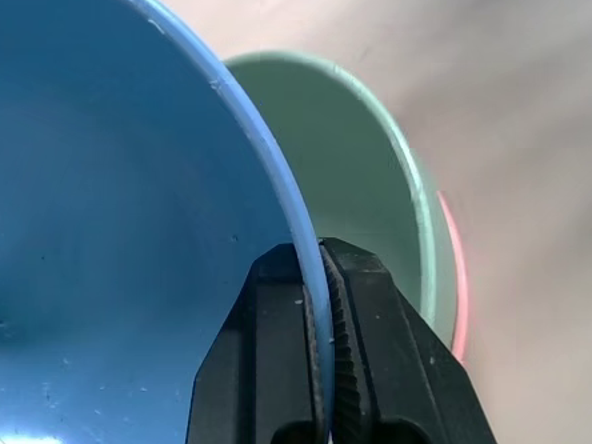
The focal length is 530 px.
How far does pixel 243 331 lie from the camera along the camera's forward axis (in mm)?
69

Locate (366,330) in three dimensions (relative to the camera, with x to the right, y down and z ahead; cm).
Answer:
(0.9, 1.4, 6.7)

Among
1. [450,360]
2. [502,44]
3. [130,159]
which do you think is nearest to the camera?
[450,360]

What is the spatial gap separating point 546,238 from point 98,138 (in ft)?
0.515

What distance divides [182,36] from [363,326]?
44 millimetres

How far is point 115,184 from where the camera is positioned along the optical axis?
0.367ft

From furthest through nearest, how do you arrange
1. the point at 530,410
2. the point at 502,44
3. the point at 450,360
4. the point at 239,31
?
the point at 239,31, the point at 502,44, the point at 530,410, the point at 450,360

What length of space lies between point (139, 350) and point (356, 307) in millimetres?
71

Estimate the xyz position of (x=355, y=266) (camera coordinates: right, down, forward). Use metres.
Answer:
(0.008, 0.006, 0.077)

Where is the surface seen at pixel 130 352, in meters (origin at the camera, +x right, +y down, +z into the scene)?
(-0.039, 0.031, 0.123)

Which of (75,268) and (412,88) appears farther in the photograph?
(412,88)

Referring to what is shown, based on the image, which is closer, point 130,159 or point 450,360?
point 450,360

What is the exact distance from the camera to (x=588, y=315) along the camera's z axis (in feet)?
0.581

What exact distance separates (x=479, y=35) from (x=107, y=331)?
20.4 cm

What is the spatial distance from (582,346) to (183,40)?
0.163 meters

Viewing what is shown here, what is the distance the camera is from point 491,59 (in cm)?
23.2

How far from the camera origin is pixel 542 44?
22.5 centimetres

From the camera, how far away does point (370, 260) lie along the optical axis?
0.078m

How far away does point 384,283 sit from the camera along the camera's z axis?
7.4 centimetres

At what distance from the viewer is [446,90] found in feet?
0.772

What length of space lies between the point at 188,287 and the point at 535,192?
0.144m

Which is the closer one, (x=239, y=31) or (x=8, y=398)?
(x=8, y=398)

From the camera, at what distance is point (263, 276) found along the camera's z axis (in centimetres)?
7.4
